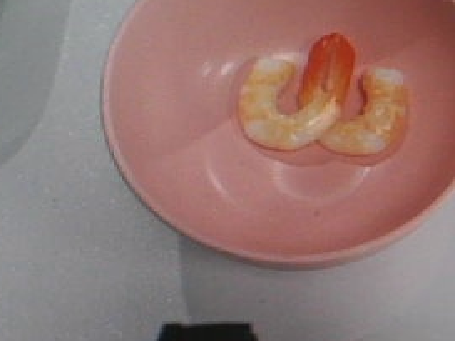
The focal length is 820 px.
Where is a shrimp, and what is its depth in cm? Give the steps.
Location: (370, 132)
Edges: (347, 154), (402, 74)
Apparent size = √((402 - 347)² + (154 - 74)²) = 97 px
Physical size ≈ 4.0 cm
Depth = focal length × physical size / apparent size = 820 × 4.0 / 97 = 33.8 cm
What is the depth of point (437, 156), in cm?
30.7
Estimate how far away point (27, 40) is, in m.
0.364
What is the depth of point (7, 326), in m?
0.309
